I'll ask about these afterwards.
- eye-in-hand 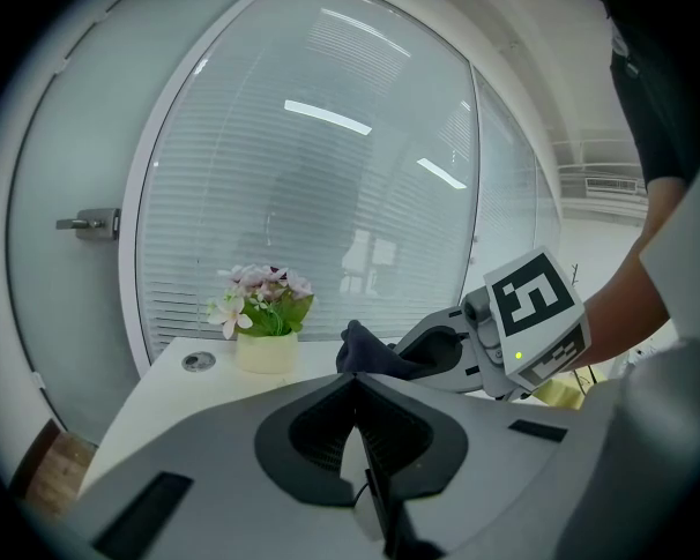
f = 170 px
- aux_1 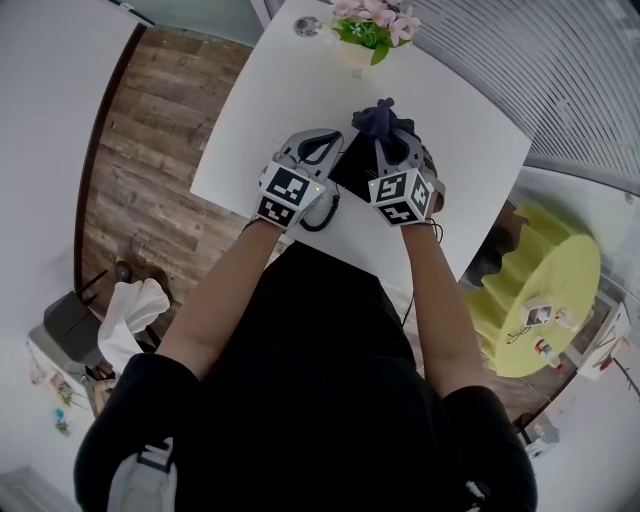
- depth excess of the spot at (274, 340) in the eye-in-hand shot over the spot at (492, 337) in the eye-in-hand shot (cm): 17
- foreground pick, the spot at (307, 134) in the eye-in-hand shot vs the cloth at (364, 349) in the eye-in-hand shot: cloth at (364, 349) in the eye-in-hand shot
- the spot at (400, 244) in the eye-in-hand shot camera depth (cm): 52
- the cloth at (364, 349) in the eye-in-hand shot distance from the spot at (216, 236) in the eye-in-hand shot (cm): 40
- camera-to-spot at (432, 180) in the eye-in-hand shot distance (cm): 52
